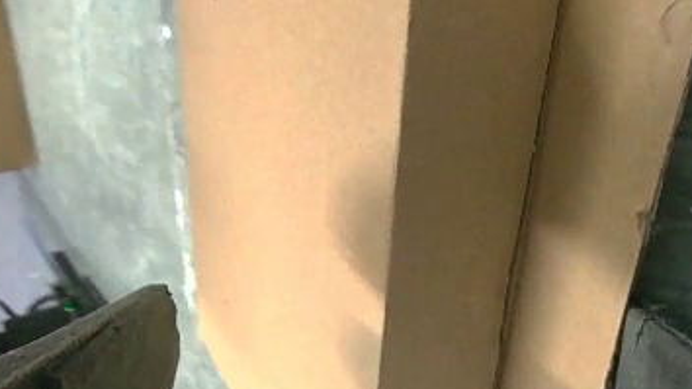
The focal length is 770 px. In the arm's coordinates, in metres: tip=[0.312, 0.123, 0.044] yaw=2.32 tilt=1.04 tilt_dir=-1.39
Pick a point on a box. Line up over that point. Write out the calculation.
Box: pixel (311, 137)
Spot straight below the gripper: (407, 296)
Error right in the picture ≈ -0.030 m
Error up in the picture ≈ 0.025 m
Picture right, in the arm's axes = (cos(yaw), sin(yaw)) = (cos(2.32), sin(2.32)) = (-0.681, 0.732)
Picture up, in the arm's axes = (-sin(yaw), cos(yaw)) = (-0.732, -0.681)
Move = error right × picture right + error up × picture up = -0.030 × (-0.681, 0.732) + 0.025 × (-0.732, -0.681) = (0.002, -0.039) m
Goal = tip + move = (0.312, 0.123) + (0.002, -0.039) = (0.314, 0.084) m
Length of the move = √(0.002² + (-0.039)²) = 0.039 m
Lined up before the move (within 0.02 m)? 0.039 ≥ 0.02, so no
